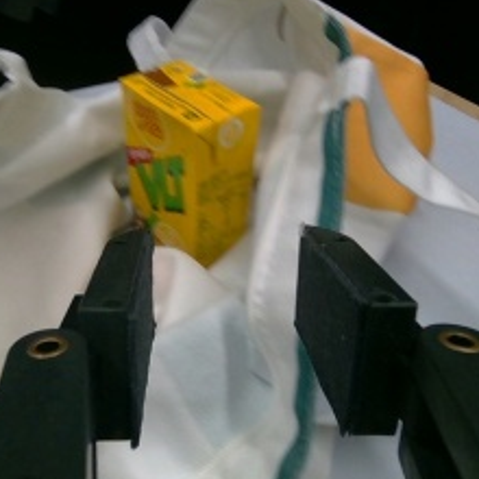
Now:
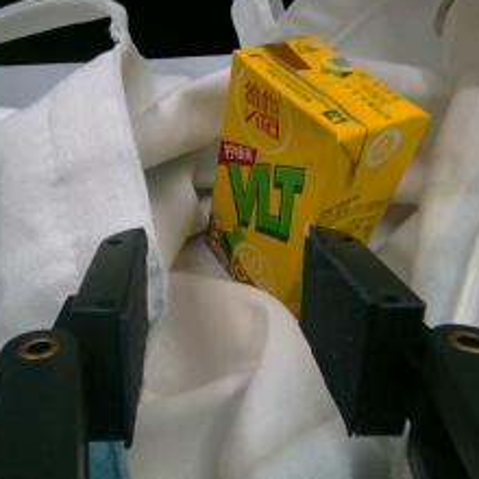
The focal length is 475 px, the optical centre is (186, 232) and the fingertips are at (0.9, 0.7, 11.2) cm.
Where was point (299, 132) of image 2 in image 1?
[171, 131]
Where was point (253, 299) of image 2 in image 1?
[167, 253]
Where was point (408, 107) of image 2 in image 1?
[244, 102]
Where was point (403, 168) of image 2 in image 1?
[254, 145]
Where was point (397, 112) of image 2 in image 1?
[236, 106]
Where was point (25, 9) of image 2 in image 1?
out of view
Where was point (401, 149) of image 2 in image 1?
[247, 132]
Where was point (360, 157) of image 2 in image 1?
[216, 142]
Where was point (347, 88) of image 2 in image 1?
[202, 95]
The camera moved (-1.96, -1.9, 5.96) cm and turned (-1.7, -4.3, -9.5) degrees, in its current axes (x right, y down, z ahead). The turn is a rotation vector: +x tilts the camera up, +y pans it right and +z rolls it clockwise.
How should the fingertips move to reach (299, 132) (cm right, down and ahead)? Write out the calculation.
Match in image 1: (171, 131)
Lens distortion: small
Without the rotation = (171, 131) rotated by (1.7, 4.3, 9.5) degrees = (225, 118)
Shift in x = 225 - 299 = -74 px
Pixels from centre = 225 - 186 = 39 px
Depth = (focal length * move right - pixels from centre * move ahead) / shift = (475 * (-1.96) - 39 * 5.96) / (-74) = (-931 - 232.44) / (-74) = -1163.44 / (-74) = 15.7 cm
Right of the camera = (x - centre x) * depth / focal length = (299 - 186) * 15.7 / 475 = 3.7 cm
Down from the camera = (y - centre y) * depth / focal length = (132 - 232) * 15.7 / 475 = -3.3 cm
Offset = (right, down, depth) - fingertips = (3.7, -3.3, 15.7) - (0.9, 0.7, 11.2) = (2.8, -4.0, 4.5) cm
Between the fingers? no
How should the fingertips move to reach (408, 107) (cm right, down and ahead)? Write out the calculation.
Match in image 1: (244, 102)
Lens distortion: small
Without the rotation = (244, 102) rotated by (1.7, 4.3, 9.5) degrees = (304, 100)
Shift in x = 304 - 408 = -104 px
Pixels from centre = 304 - 186 = 118 px
Depth = (focal length * move right - pixels from centre * move ahead) / shift = (475 * (-1.96) - 118 * 5.96) / (-104) = (-931 - 703.28) / (-104) = -1634.28 / (-104) = 15.7 cm
Right of the camera = (x - centre x) * depth / focal length = (408 - 186) * 15.7 / 475 = 7.3 cm
Down from the camera = (y - centre y) * depth / focal length = (107 - 232) * 15.7 / 475 = -4.1 cm
Offset = (right, down, depth) - fingertips = (7.3, -4.1, 15.7) - (0.9, 0.7, 11.2) = (6.4, -4.8, 4.5) cm
Between the fingers? no
